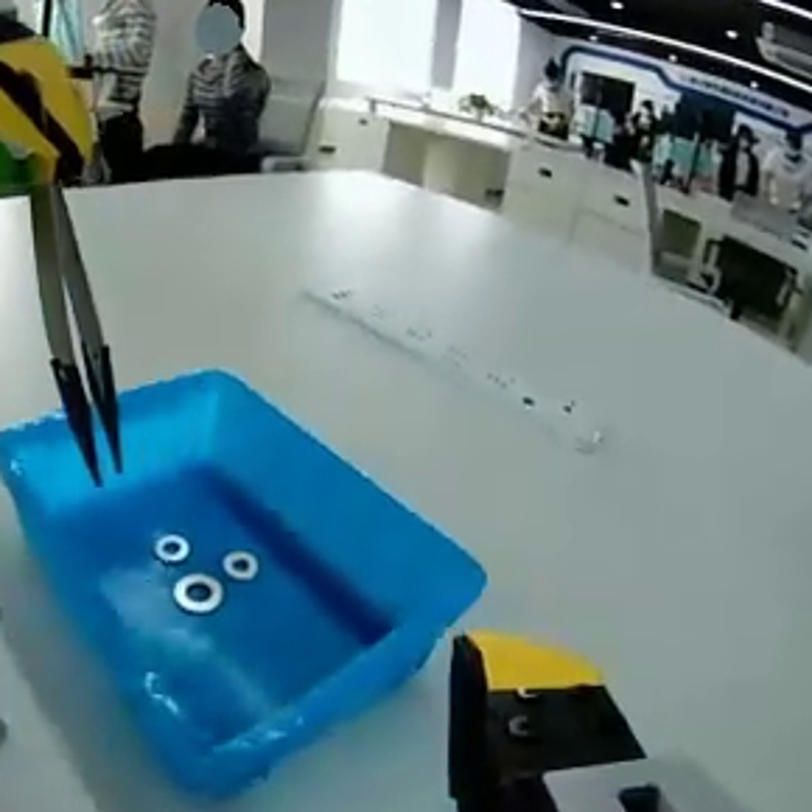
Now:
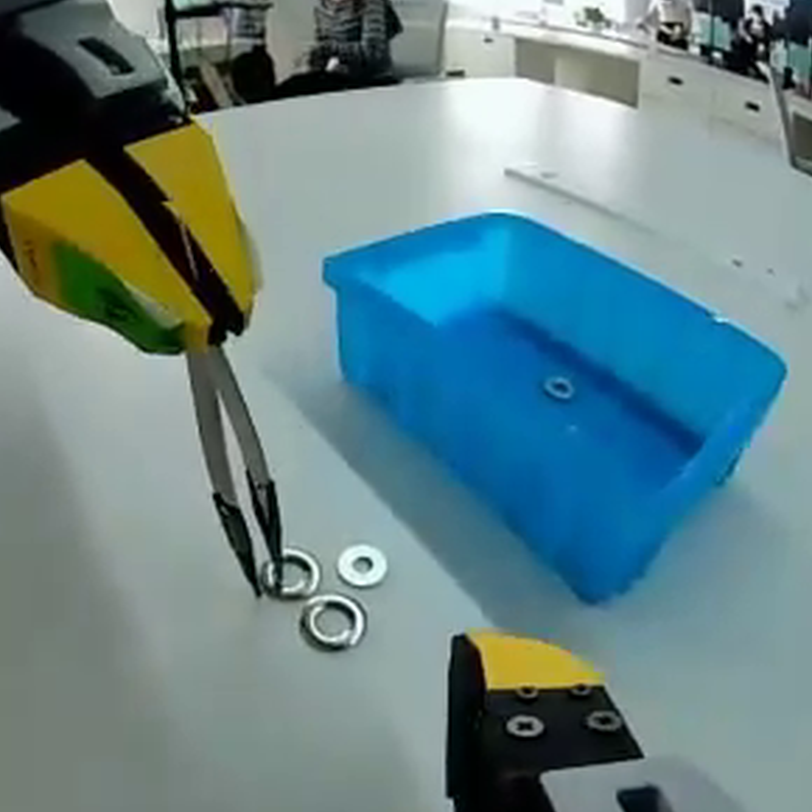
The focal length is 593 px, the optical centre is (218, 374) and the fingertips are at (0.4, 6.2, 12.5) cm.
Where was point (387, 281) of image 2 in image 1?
[50, 462]
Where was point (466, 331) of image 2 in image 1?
[151, 500]
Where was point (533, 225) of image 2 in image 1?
[246, 390]
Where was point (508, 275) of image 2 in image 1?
[216, 437]
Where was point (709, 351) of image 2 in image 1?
[401, 549]
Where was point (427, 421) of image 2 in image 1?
[67, 602]
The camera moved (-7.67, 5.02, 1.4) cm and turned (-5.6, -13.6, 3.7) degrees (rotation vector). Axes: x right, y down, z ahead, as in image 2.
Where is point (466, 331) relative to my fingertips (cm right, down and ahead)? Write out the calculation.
Match in image 1: (151, 500)
Lens distortion: too large to triangulate
Estimated depth ≈ 27.2 cm
Right of the camera ≈ 12.1 cm
Down from the camera ≈ -2.1 cm
Offset = (right, down, depth) - fingertips = (12.1, -2.1, 27.2) - (0.4, 6.2, 12.5) = (11.7, -8.3, 14.7) cm
Between the fingers? no
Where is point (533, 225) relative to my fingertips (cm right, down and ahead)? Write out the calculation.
Match in image 1: (246, 390)
Lens distortion: too large to triangulate
Estimated depth ≈ 25.7 cm
Right of the camera ≈ 15.6 cm
Down from the camera ≈ -7.4 cm
Offset = (right, down, depth) - fingertips = (15.6, -7.4, 25.7) - (0.4, 6.2, 12.5) = (15.2, -13.6, 13.2) cm
Between the fingers? no
